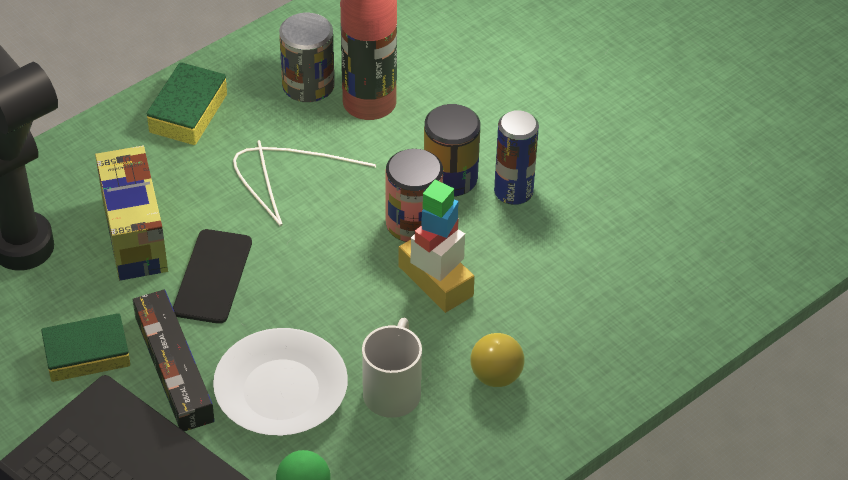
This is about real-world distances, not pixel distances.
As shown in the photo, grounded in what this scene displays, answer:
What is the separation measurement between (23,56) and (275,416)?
5.856 feet

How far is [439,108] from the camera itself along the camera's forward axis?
259.6 cm

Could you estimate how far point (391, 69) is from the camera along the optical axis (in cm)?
268.2

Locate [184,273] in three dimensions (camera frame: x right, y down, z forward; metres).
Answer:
(-0.311, 0.043, 2.546)

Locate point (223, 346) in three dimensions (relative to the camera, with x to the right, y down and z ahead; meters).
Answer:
(-0.252, 0.134, 2.469)

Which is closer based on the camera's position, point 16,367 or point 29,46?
point 16,367

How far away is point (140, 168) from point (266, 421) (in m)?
0.393

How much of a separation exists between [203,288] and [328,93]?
38.7cm

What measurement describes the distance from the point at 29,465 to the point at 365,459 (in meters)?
0.399

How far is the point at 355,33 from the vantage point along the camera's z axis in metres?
2.616

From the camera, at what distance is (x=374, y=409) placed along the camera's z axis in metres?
2.399

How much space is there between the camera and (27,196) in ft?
8.136

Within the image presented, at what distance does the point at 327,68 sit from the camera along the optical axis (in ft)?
8.918

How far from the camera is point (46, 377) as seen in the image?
7.982ft

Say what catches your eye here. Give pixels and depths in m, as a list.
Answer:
- sponge [187, 103]: 2.696 m
- can [409, 189]: 2.504 m

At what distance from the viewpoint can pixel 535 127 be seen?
2.543 m

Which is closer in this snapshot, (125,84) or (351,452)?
(351,452)
